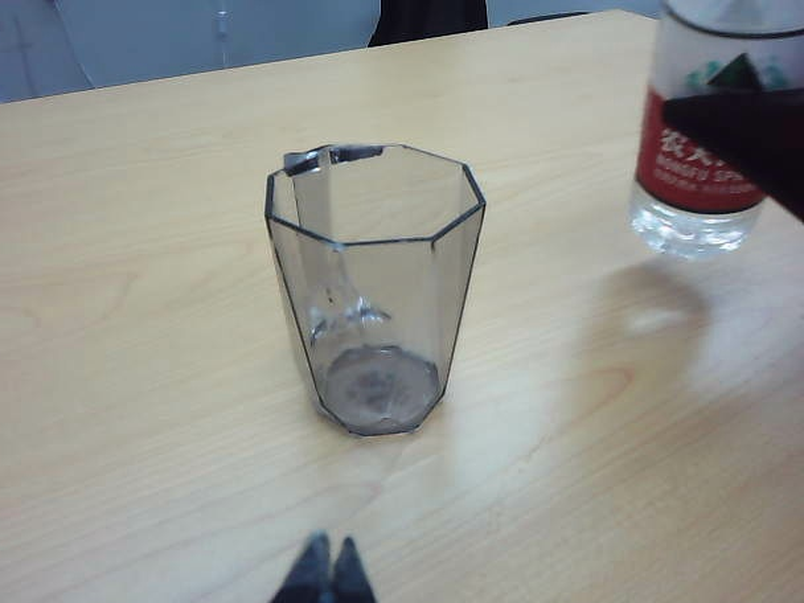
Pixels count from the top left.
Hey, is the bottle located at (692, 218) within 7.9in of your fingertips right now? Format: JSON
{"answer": false}
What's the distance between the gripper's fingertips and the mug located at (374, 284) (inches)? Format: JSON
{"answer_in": 4.6}
